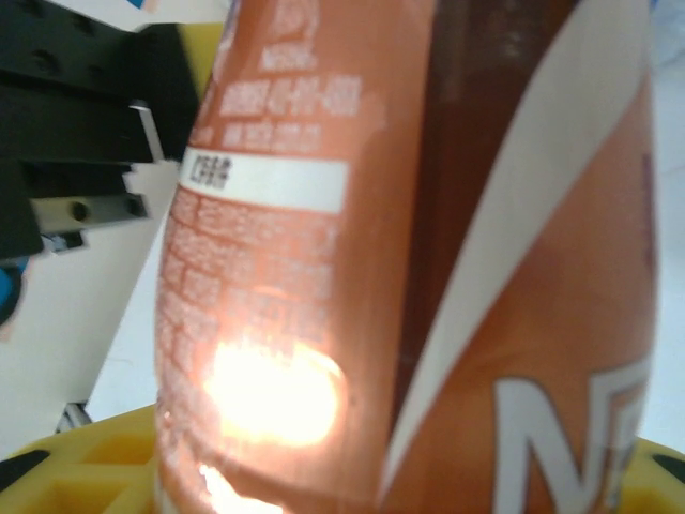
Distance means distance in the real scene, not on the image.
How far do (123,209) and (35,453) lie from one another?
0.091 m

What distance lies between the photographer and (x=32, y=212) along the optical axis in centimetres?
10.1

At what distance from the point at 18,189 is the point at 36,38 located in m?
0.043

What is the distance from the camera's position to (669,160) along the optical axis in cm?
23.5

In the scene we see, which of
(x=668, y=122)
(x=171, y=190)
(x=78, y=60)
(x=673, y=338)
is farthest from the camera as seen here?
(x=171, y=190)

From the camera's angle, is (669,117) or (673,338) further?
(669,117)

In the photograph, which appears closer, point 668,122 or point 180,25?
point 180,25

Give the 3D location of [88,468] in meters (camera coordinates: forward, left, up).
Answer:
(0.058, 0.035, -0.030)

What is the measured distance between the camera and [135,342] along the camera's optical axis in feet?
1.898

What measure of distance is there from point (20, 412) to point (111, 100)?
685 mm

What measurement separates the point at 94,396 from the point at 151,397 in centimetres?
16.6

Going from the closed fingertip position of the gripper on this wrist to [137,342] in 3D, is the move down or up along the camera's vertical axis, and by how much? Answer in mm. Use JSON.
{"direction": "down", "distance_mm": 83}

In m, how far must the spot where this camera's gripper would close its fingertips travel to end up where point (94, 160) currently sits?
0.101

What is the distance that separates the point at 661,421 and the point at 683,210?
0.110 meters

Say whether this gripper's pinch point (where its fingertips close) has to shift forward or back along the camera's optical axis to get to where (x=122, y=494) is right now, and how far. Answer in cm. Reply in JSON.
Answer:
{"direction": "back", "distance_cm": 3.7}

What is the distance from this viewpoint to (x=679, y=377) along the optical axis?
204mm

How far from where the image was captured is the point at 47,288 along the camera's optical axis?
0.604m

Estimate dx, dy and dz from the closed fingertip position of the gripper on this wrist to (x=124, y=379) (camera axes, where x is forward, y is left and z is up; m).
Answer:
(0.472, 0.294, -0.132)

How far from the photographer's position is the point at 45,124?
110 mm

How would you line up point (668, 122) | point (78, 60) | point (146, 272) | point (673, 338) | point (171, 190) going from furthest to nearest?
1. point (171, 190)
2. point (146, 272)
3. point (668, 122)
4. point (673, 338)
5. point (78, 60)

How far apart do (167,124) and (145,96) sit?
0.45 inches

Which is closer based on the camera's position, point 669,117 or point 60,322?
point 669,117

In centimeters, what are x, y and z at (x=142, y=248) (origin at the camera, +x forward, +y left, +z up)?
(68.8, 32.4, 1.3)

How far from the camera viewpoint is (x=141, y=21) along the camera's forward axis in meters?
0.624

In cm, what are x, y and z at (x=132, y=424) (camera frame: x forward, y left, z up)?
(7.1, 3.5, -2.8)

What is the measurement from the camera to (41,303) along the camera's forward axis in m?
0.602

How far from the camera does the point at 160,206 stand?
69.1cm
